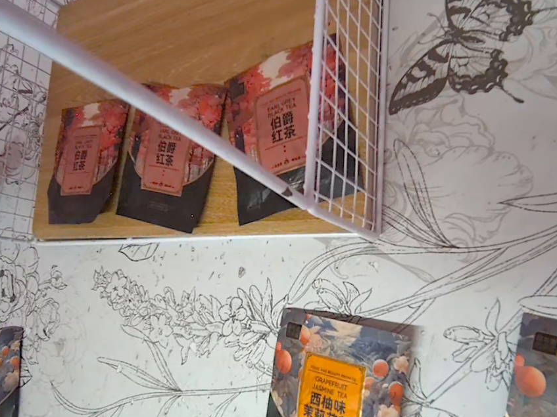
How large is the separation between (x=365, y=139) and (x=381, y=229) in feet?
0.151

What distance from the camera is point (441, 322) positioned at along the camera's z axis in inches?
8.45

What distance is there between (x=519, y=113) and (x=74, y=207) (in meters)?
0.304

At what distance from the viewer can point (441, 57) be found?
23.9cm

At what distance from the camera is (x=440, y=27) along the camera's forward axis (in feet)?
0.795

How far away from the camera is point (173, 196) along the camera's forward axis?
30.1cm

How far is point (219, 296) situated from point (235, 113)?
0.358 ft

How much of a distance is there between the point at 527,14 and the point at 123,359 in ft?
1.048

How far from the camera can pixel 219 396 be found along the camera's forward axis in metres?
0.274

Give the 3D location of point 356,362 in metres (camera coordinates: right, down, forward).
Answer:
(0.042, 0.076, 0.227)

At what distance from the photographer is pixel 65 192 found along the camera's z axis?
1.166 ft

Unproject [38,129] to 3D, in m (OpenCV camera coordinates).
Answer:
(-0.215, -0.065, 0.424)

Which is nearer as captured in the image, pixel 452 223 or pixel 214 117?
pixel 452 223

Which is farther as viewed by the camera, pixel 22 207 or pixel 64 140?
pixel 22 207

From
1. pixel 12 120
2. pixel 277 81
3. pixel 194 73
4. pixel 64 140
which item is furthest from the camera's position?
pixel 12 120

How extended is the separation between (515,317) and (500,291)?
13 mm

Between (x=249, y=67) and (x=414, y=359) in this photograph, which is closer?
(x=414, y=359)

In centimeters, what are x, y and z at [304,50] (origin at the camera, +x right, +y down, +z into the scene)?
(1.7, -8.5, 26.6)

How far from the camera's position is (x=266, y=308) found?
0.881ft

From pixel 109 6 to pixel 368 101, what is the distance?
0.249 metres

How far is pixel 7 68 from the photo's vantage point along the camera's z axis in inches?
18.43

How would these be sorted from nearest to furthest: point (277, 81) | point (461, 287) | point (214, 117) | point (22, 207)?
point (461, 287) < point (277, 81) < point (214, 117) < point (22, 207)

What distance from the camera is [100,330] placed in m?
0.338
